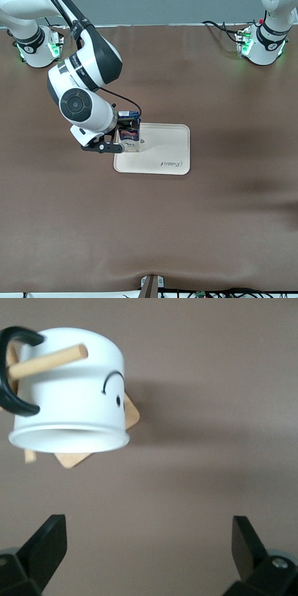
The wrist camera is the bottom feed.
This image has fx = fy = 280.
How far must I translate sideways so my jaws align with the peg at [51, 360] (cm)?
left 6.0
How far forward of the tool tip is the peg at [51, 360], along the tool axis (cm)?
1.7
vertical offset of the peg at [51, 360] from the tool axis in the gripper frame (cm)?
up 10.0
